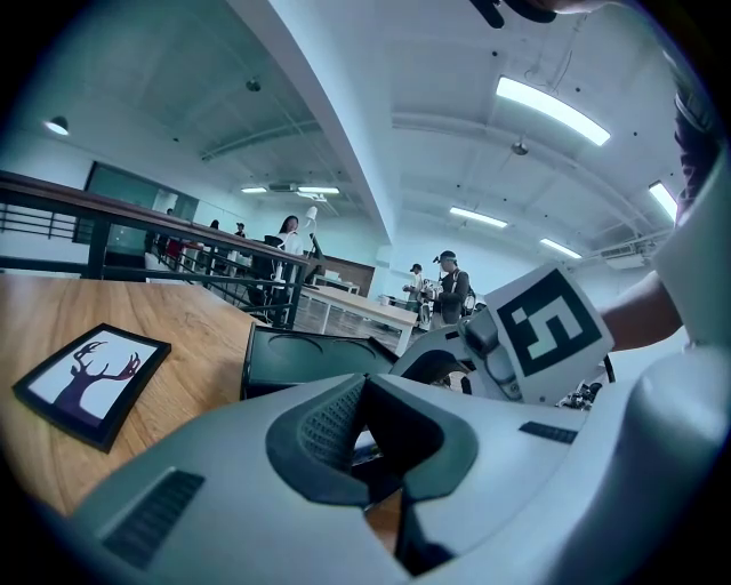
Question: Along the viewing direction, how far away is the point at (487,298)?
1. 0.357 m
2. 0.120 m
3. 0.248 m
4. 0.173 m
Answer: 2. 0.120 m

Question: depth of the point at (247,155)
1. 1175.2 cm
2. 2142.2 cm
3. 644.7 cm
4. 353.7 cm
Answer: 4. 353.7 cm

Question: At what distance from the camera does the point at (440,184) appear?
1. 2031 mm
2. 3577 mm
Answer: 2. 3577 mm

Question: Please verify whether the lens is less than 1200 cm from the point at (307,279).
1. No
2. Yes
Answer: 2. Yes

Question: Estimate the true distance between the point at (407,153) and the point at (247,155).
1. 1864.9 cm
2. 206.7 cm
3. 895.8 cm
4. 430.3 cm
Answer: 4. 430.3 cm

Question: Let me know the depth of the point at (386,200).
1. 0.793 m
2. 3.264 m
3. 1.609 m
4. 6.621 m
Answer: 2. 3.264 m

